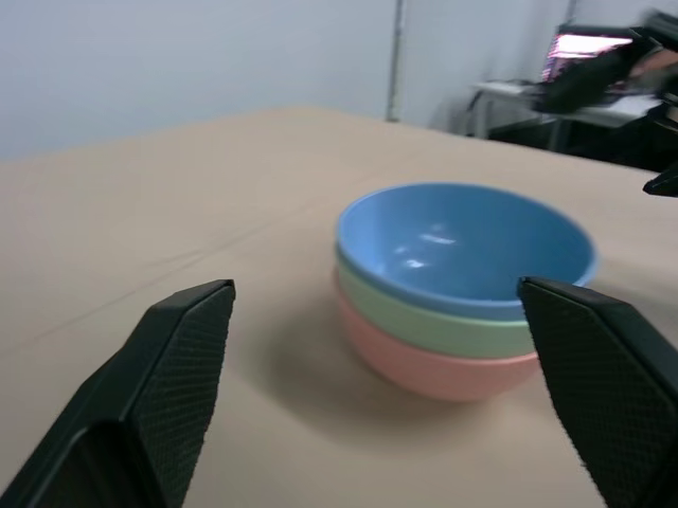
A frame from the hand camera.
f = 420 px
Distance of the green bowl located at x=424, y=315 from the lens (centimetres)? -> approx. 18.9 centimetres
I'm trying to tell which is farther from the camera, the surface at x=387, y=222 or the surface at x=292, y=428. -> the surface at x=387, y=222
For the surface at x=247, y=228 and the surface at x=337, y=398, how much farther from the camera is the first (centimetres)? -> approx. 18.4 centimetres
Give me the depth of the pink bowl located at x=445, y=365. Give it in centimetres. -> approx. 19.8 centimetres
